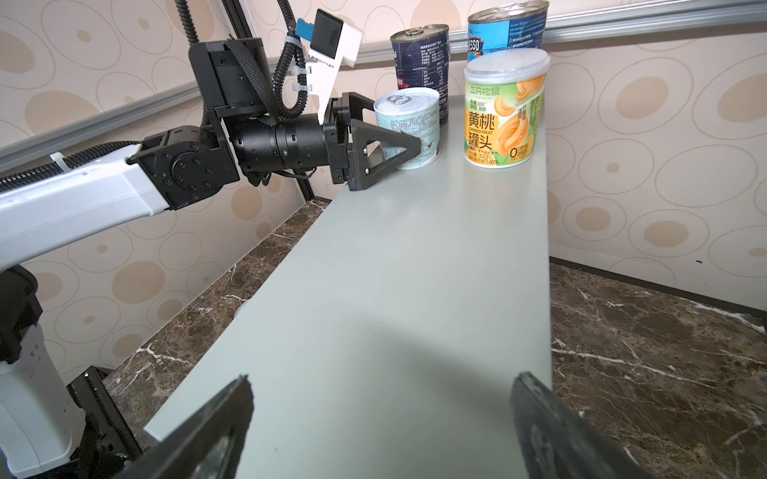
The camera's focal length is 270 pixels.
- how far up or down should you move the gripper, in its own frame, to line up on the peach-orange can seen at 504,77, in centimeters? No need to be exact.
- Up: 10cm
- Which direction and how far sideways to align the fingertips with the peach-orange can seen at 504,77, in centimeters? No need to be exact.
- Right: 11cm
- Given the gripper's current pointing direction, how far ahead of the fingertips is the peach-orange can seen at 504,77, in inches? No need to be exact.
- 8in
